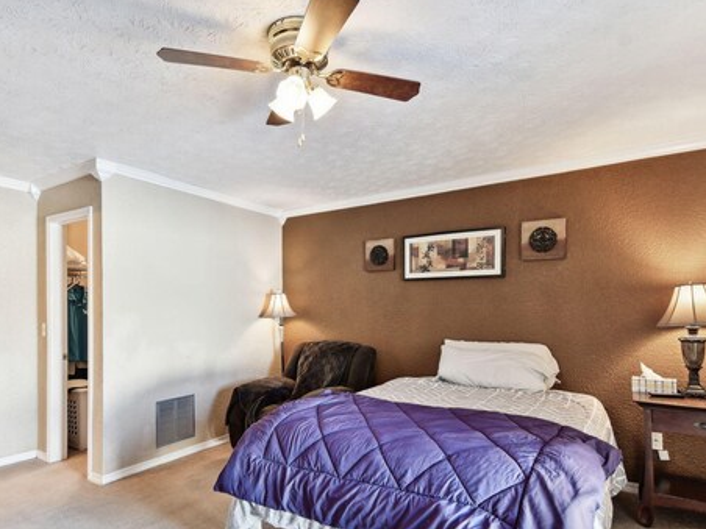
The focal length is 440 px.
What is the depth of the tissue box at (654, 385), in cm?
260.2
